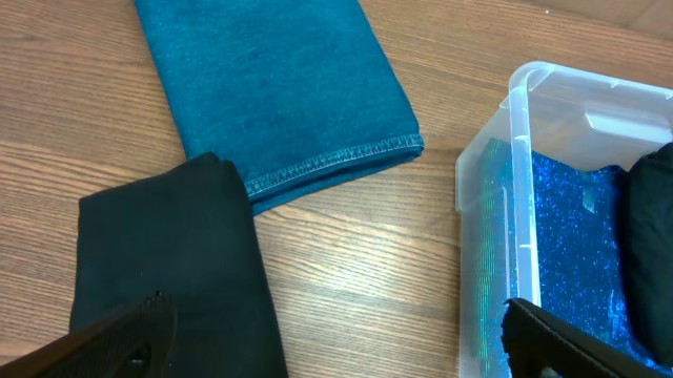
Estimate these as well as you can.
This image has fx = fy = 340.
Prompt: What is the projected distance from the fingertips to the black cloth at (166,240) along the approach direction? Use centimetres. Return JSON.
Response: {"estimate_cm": 14.6}

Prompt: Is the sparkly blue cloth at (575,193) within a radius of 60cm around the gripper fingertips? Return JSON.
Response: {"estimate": true}

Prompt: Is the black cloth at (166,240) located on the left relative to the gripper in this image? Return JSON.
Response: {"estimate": true}

